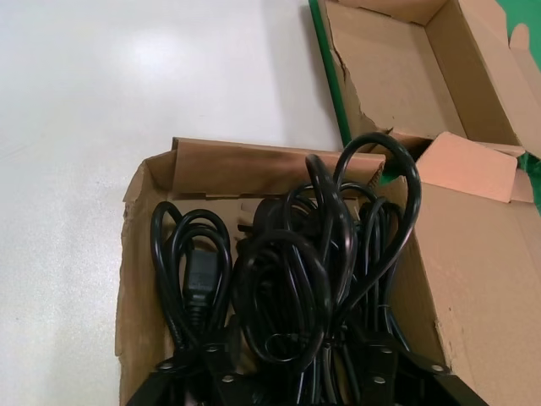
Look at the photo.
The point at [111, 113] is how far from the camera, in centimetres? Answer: 27.9 centimetres
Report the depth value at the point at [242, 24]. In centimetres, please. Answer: 36.6 centimetres
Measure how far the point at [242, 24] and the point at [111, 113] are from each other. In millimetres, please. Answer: 183 millimetres
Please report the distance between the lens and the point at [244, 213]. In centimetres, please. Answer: 27.4 centimetres
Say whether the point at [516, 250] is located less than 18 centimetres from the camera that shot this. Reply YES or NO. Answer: NO
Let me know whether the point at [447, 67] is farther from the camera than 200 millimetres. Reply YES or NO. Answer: YES
